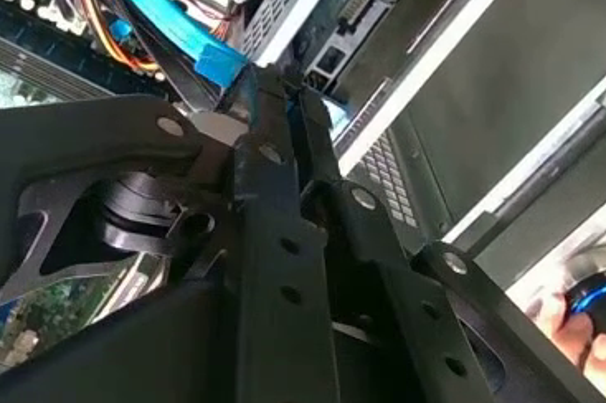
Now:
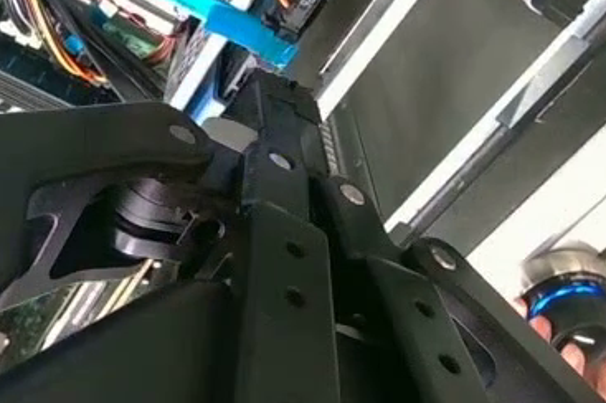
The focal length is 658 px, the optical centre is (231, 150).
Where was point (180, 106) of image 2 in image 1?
hidden
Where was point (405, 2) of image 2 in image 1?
out of view
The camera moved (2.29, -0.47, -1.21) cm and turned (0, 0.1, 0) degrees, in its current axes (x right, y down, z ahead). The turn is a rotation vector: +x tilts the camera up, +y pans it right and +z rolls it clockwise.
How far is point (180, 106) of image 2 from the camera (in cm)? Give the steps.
Match in image 1: hidden, so can't triangulate
Depth: about 21.6 cm
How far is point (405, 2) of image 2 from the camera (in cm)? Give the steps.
Match in image 1: out of view, so can't triangulate
Depth: about 18.7 cm
